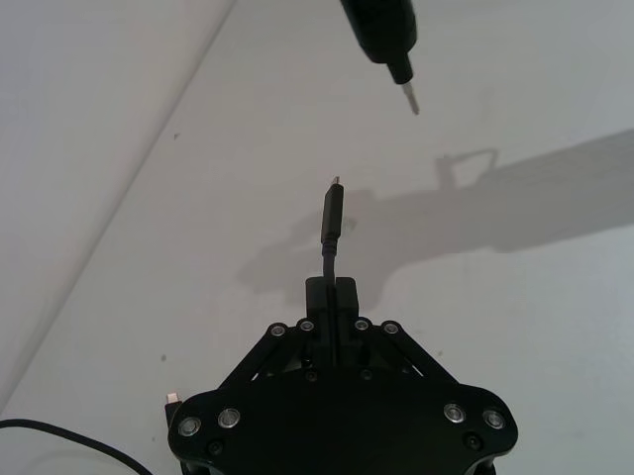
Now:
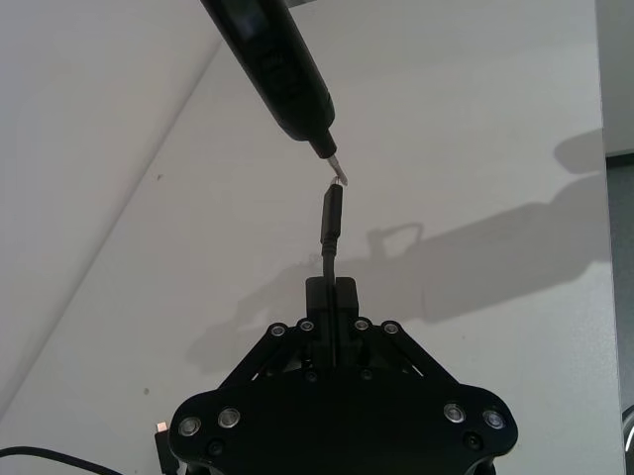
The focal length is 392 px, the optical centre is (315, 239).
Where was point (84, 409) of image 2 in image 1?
[96, 375]
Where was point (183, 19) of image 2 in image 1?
out of view
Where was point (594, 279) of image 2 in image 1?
out of view
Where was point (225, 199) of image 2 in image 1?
[245, 158]
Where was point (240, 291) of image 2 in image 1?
[260, 256]
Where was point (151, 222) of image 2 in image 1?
[166, 182]
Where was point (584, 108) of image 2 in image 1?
out of view
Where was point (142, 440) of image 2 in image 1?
[153, 410]
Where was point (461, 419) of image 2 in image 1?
on the gripper
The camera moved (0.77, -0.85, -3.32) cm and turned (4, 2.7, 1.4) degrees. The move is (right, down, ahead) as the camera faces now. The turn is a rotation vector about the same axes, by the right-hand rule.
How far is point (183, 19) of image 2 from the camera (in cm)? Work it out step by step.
Same point in image 1: out of view, so can't triangulate
Depth by eye ~ 63.6 cm
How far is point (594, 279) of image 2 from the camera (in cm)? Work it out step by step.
Same point in image 1: out of view, so can't triangulate
Depth by eye ~ 24.8 cm
